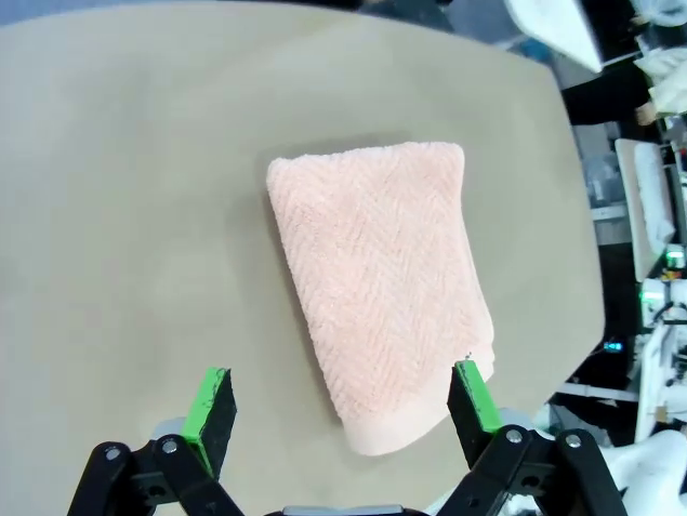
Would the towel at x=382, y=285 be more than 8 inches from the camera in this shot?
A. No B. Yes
B
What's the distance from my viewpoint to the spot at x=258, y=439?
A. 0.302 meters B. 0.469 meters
A
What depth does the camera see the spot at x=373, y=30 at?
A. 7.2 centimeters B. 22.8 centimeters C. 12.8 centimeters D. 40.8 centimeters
D
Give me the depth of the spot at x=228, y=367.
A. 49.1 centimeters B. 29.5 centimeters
B
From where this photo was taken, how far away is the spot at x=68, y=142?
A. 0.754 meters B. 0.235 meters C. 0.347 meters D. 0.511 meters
B
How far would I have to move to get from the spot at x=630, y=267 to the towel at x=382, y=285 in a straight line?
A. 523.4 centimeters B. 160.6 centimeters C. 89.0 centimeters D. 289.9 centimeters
B
